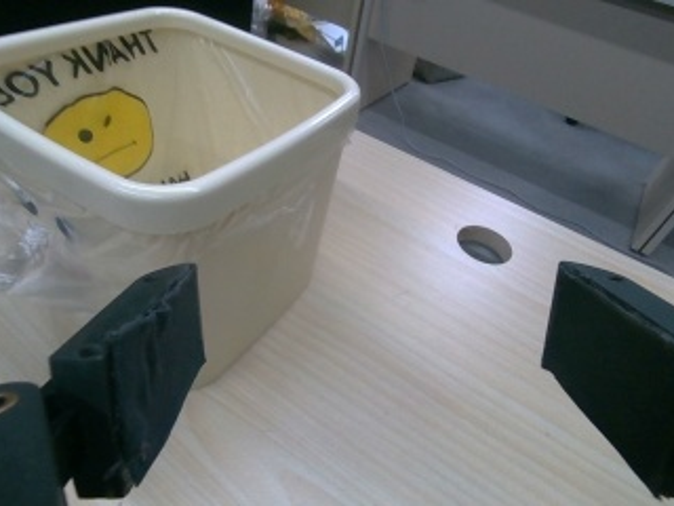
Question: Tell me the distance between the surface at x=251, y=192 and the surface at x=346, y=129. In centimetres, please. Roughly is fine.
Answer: About 8 centimetres

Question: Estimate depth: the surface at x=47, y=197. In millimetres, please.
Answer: About 183 millimetres

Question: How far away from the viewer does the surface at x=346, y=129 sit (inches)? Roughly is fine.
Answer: About 9 inches

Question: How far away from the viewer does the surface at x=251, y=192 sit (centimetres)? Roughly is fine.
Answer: About 19 centimetres

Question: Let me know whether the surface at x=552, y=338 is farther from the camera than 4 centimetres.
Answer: Yes

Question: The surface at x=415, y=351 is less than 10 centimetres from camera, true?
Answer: No

